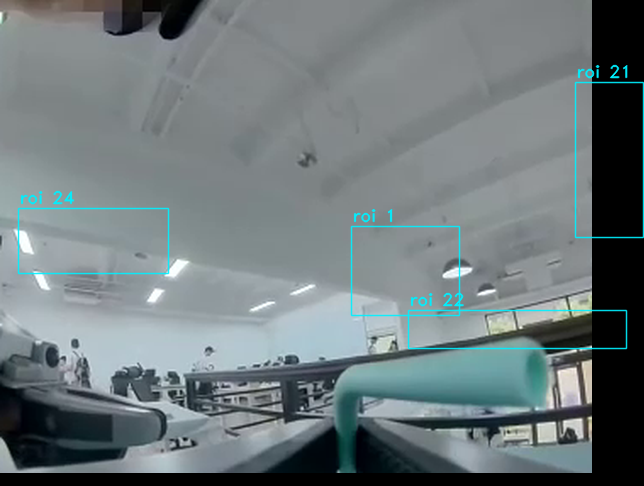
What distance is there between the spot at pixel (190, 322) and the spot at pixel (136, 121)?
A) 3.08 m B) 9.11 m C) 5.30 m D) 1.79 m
C) 5.30 m
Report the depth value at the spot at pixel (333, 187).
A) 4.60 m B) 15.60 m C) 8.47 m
A) 4.60 m
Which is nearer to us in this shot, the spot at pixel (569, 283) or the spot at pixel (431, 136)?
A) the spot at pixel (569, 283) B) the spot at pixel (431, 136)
B) the spot at pixel (431, 136)
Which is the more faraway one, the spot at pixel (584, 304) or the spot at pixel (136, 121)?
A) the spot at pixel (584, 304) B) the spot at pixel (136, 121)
A) the spot at pixel (584, 304)
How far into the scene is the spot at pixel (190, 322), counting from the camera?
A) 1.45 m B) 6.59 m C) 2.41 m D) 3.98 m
B) 6.59 m
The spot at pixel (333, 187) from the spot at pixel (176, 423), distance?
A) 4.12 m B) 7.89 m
A) 4.12 m
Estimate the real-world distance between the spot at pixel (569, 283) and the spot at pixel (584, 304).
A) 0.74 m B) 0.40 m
A) 0.74 m
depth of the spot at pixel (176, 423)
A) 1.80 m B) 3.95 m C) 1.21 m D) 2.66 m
C) 1.21 m
